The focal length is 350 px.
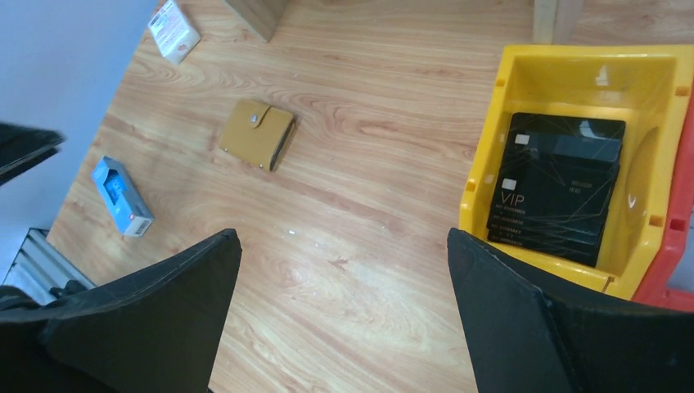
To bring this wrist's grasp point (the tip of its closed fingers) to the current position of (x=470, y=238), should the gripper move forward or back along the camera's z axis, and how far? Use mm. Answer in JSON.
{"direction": "back", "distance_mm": 25}

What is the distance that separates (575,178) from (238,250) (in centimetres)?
28.9

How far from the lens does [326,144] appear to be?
43.4cm

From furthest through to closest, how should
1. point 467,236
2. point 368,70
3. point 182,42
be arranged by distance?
point 182,42
point 368,70
point 467,236

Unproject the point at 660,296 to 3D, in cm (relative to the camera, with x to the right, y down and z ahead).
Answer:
(20.8, 6.7, 22.8)

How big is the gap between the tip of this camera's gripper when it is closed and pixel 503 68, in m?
0.222

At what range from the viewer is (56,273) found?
2.020 ft

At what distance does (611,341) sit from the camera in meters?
0.057

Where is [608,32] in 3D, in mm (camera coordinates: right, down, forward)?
(248, -152, 325)

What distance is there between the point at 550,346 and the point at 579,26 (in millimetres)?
377

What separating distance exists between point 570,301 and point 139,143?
678 millimetres

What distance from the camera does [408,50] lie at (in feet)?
1.364

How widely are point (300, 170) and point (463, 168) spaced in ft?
0.640

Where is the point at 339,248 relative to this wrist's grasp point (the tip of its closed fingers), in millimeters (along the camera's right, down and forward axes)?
(1, 42, 242)

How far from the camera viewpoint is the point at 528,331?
0.272 feet

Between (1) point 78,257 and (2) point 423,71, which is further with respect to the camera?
(1) point 78,257

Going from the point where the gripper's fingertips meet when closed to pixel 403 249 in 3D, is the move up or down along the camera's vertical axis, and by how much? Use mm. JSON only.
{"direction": "down", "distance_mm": 38}

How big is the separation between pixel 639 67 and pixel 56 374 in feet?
1.133

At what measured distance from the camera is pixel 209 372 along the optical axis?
0.383 feet

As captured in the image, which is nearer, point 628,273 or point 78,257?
point 628,273

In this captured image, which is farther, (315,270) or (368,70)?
(368,70)

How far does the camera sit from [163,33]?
61.0 cm

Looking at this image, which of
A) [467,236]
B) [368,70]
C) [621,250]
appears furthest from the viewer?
[368,70]

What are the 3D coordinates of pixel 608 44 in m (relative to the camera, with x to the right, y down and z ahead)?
(0.246, -0.139, 0.323)

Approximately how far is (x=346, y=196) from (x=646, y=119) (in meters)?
0.272

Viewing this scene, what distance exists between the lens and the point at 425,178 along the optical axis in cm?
36.7

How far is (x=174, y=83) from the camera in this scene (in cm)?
60.6
